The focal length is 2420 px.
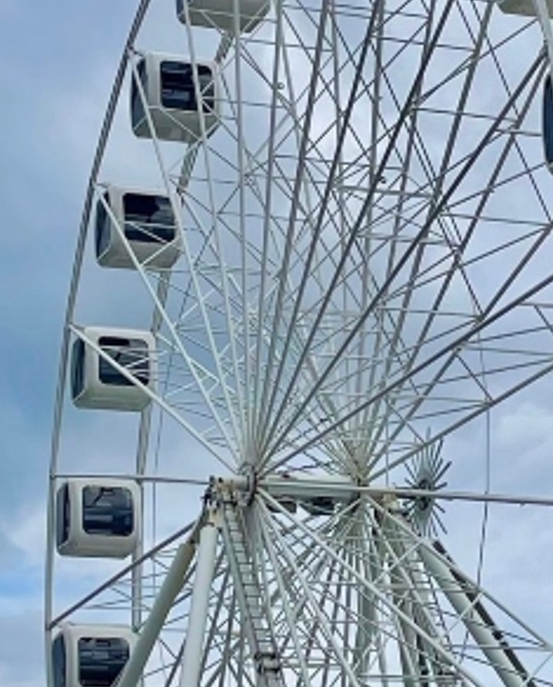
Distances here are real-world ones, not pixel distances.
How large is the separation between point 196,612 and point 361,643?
220 centimetres

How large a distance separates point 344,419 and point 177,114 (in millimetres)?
8658

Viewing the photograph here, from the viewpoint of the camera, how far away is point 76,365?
116ft

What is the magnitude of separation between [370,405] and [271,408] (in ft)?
3.79

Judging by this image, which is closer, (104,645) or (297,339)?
(297,339)

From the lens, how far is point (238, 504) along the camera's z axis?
93.2ft

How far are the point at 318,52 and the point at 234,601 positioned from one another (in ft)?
20.9

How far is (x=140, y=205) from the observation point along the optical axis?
115ft

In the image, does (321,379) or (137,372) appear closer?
(321,379)

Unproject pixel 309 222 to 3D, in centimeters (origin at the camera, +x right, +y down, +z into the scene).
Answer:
(38, -140, 2828)

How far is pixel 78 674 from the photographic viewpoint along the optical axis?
3398 centimetres

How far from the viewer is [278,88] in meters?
28.5

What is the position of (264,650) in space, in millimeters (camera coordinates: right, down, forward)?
(-132, 3381, 26602)

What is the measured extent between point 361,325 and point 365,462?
8.06 feet

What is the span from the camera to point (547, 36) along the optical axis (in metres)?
23.2

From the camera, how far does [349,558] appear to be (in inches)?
1131

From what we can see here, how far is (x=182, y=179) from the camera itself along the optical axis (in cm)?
3398

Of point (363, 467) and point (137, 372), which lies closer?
point (363, 467)

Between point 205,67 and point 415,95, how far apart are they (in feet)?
33.2

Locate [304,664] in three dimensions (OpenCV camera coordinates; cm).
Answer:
(31, 352, 2646)

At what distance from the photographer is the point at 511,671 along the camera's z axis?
26.0 metres
